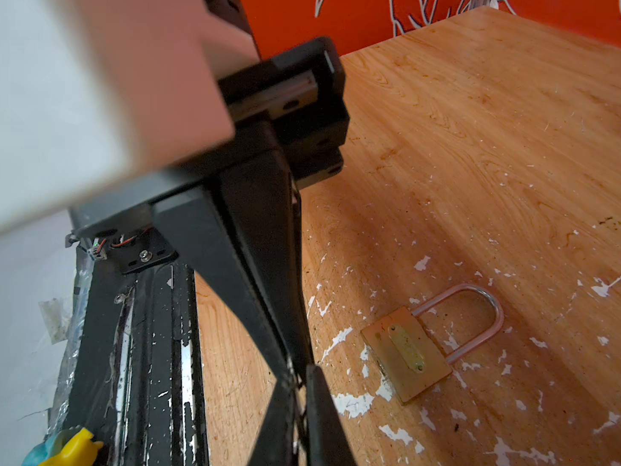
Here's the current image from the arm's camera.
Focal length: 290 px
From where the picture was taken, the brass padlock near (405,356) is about 23.1 centimeters away.
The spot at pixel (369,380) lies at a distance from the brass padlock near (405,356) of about 3.5 centimeters.
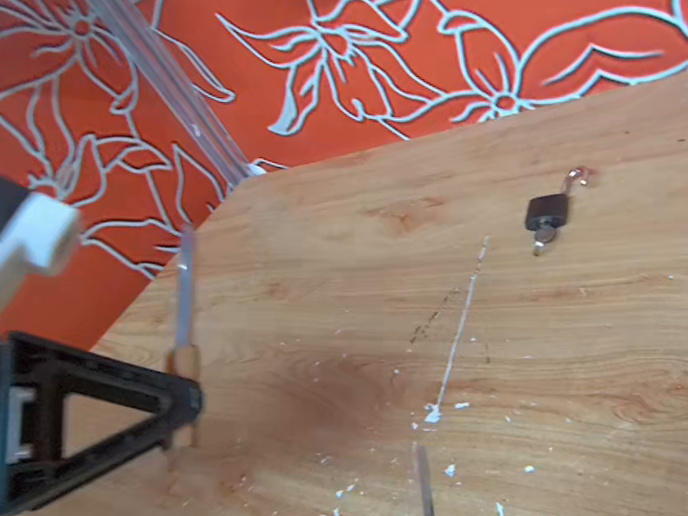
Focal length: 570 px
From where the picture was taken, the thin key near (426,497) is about 31.3 centimeters away.
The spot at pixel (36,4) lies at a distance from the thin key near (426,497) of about 80.3 centimeters.
